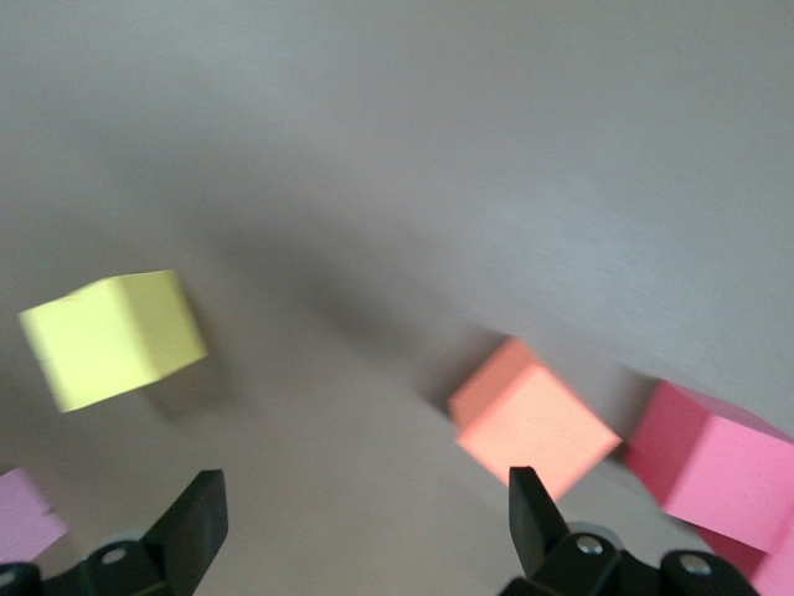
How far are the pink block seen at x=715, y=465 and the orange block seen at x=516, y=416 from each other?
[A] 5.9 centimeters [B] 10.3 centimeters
B

